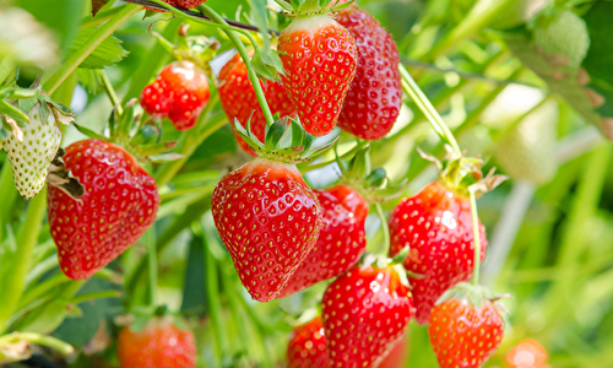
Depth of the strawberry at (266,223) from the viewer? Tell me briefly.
Looks like 0.261 m.
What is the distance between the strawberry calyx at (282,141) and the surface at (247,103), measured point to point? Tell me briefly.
About 0.035 m apart.
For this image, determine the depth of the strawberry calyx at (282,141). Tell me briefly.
It's roughly 0.253 m from the lens.
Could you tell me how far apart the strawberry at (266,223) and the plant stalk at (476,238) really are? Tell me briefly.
Roughly 0.078 m.
